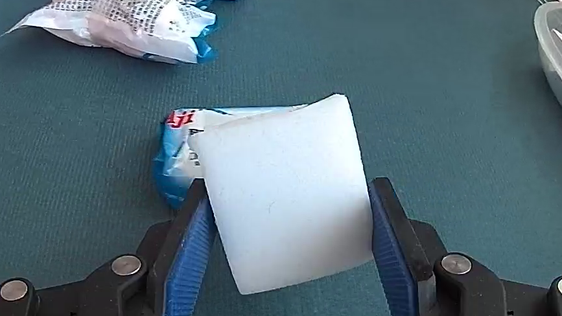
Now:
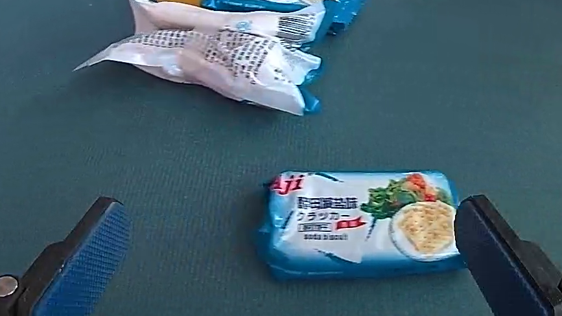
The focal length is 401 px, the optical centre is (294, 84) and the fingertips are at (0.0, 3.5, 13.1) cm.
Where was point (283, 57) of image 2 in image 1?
[178, 11]
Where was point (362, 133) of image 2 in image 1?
[258, 80]
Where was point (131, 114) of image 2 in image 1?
[47, 77]
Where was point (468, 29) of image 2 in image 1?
out of view
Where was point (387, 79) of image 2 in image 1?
[285, 35]
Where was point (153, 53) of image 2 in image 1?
[64, 17]
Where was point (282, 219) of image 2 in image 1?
[174, 149]
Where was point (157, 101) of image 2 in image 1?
[71, 65]
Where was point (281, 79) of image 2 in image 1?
[175, 29]
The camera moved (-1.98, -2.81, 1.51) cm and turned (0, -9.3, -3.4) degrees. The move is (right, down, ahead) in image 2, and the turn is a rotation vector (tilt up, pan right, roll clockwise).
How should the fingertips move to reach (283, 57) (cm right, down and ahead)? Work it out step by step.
In image 1: (178, 11)
Lens distortion: too large to triangulate
Depth by eye ≈ 19.6 cm
Right of the camera = (x - centre x) · depth / focal length = (283 - 294) · 19.6 / 401 = -0.5 cm
Down from the camera = (y - centre y) · depth / focal length = (57 - 84) · 19.6 / 401 = -1.3 cm
From the fingertips = (right, down, depth) - fingertips = (-0.5, -1.3, 19.6) - (0.0, 3.5, 13.1) = (-0.5, -4.8, 6.5) cm
Between the fingers? no
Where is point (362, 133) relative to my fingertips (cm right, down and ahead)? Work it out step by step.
In image 1: (258, 80)
Lens distortion: small
With the camera's turn undone = (258, 80) rotated by (0, 9.3, 3.4) degrees = (323, 80)
Disparity in y = 80 - 133 = -53 px
Pixels from centre = 80 - 84 = -4 px
Depth = (focal length · move down - pixels from centre · move ahead) / disparity = (401 · (-2.81) - (-4) · 1.51) / (-53) = (-1126.81 - (-6.04)) / (-53) = -1120.77 / (-53) = 21.1 cm
Right of the camera = (x - centre x) · depth / focal length = (362 - 294) · 21.1 / 401 = 3.6 cm
Down from the camera = (y - centre y) · depth / focal length = (133 - 84) · 21.1 / 401 = 2.6 cm
From the fingertips = (right, down, depth) - fingertips = (3.6, 2.6, 21.1) - (0.0, 3.5, 13.1) = (3.6, -0.9, 8.0) cm
Between the fingers? no
